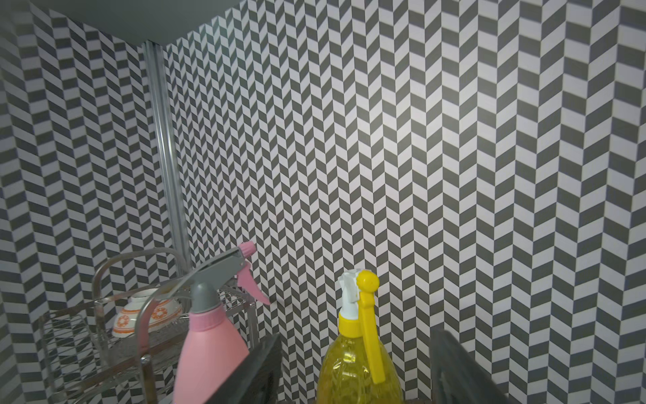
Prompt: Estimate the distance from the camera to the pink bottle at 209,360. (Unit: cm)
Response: 21.4

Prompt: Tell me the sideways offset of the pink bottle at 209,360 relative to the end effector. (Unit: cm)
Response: left: 12.6

